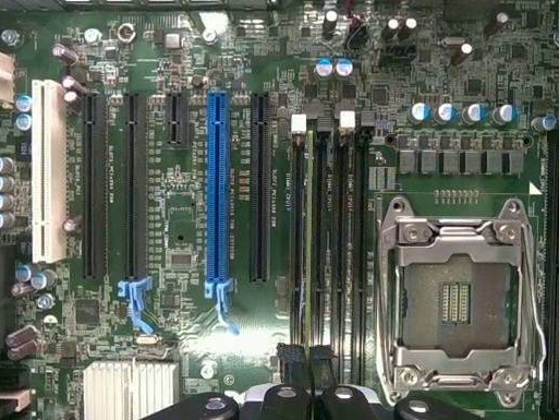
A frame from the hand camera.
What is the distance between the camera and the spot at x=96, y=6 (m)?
Approximately 0.206 m.
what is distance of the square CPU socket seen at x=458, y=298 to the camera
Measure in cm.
It's 20.7 cm away.
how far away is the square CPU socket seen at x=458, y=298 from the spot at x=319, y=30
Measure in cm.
About 14.7 cm apart.
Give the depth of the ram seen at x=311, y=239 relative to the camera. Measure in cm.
Approximately 20.8 cm.
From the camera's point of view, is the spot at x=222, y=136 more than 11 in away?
no
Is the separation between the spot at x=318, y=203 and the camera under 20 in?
yes
